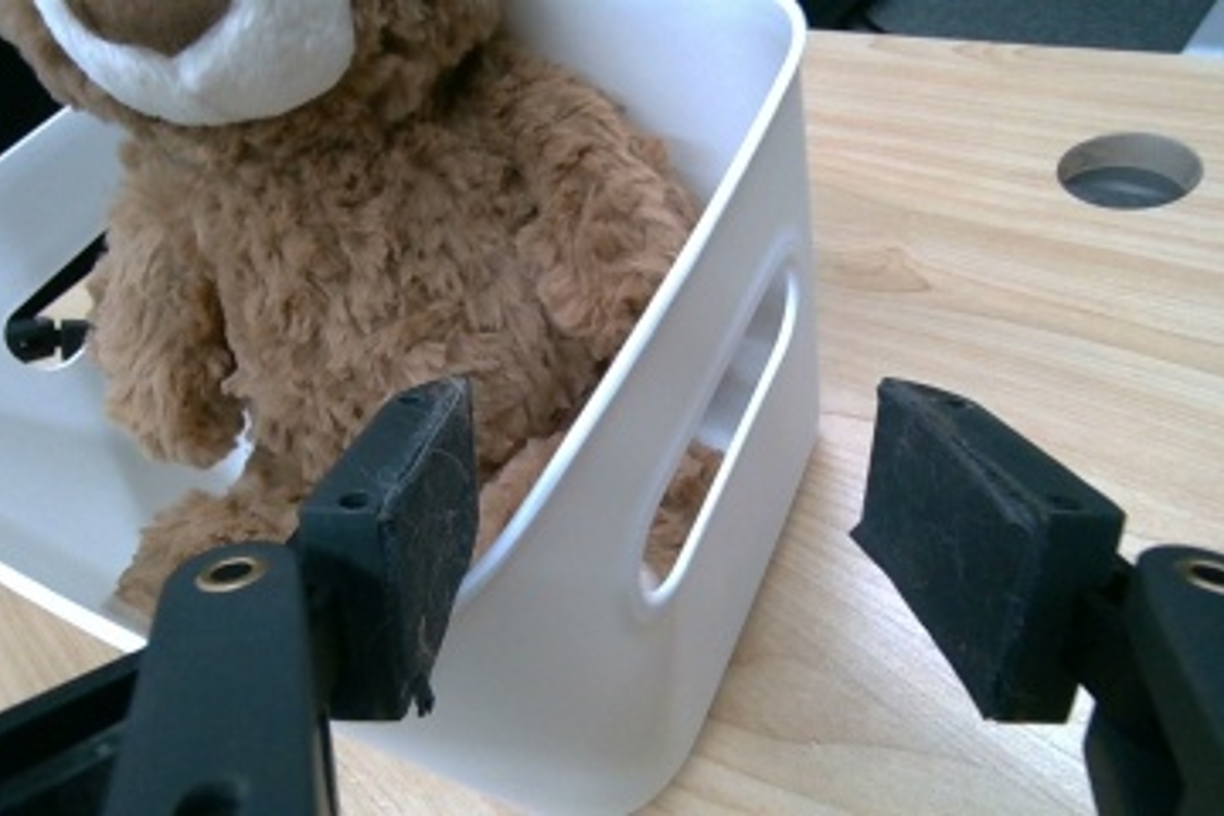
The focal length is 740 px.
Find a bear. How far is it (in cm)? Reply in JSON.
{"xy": [385, 270], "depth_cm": 19.3}
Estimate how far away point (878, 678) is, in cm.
21.1
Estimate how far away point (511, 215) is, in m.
0.21
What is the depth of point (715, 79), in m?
0.19
